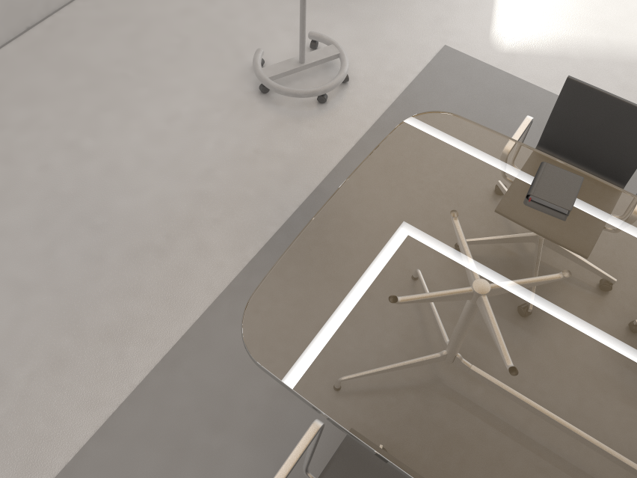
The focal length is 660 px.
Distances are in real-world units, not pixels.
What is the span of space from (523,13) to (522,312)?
274 cm

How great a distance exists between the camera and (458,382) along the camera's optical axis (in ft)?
6.61

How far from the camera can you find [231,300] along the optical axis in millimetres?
2966

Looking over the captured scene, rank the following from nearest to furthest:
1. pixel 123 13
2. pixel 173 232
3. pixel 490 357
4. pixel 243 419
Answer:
1. pixel 490 357
2. pixel 243 419
3. pixel 173 232
4. pixel 123 13

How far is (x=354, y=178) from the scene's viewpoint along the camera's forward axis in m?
2.46

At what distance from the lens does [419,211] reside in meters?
2.38

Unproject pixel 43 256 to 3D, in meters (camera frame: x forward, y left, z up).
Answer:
(3.07, 1.27, -0.08)

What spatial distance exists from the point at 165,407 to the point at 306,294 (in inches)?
36.0

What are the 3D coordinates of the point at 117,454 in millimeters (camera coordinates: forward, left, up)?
(2574, 771, -827)

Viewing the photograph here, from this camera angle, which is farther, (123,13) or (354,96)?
(123,13)

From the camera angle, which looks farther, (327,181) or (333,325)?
(327,181)

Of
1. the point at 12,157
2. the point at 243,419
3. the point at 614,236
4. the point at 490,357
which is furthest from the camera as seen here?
the point at 12,157

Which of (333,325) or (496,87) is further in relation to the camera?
(496,87)

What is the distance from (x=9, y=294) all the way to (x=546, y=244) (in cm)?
227

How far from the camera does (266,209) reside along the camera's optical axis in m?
3.26

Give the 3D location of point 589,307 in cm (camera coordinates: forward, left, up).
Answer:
(218, -89, -22)

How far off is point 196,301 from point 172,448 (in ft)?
2.14

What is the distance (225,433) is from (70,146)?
5.75 feet

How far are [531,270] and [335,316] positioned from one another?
2.29ft

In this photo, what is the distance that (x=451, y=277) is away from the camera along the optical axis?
2.23m

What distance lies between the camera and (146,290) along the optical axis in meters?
2.98

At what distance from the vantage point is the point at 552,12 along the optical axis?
423cm

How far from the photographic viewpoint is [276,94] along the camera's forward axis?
372 cm
